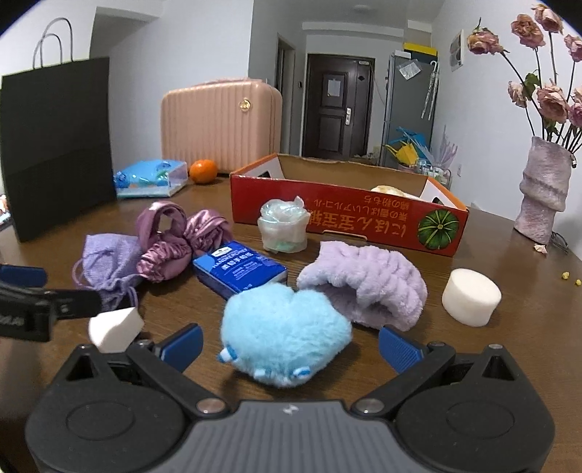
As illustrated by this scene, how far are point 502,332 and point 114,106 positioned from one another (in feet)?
14.551

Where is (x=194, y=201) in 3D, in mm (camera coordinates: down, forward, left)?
(-114, 470, 180)

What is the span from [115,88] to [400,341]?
14.390 feet

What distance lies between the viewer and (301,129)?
435.5 centimetres

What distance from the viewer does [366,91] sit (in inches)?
150.49

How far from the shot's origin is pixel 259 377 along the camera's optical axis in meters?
0.146

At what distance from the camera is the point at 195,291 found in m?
0.243

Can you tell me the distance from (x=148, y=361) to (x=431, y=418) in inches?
3.18

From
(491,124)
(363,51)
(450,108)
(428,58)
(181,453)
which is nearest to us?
(181,453)

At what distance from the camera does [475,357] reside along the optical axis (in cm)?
7.5

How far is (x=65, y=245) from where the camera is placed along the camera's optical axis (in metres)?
0.305

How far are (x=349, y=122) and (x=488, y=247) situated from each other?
179.08 inches

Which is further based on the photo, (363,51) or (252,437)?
(363,51)

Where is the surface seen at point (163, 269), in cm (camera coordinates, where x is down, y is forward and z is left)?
(0.6, 23.8, 12.2)

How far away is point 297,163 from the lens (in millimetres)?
535

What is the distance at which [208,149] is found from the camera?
59.4 centimetres

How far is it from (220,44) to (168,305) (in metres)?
3.137

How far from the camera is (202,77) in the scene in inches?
93.62

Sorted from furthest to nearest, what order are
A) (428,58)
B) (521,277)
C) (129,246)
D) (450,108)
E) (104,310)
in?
(428,58), (450,108), (521,277), (129,246), (104,310)

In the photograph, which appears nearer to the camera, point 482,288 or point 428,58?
point 482,288

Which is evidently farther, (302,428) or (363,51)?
(363,51)

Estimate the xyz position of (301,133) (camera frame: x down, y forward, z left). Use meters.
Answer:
(-2.276, 4.400, -0.163)

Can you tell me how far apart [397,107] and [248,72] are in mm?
1634
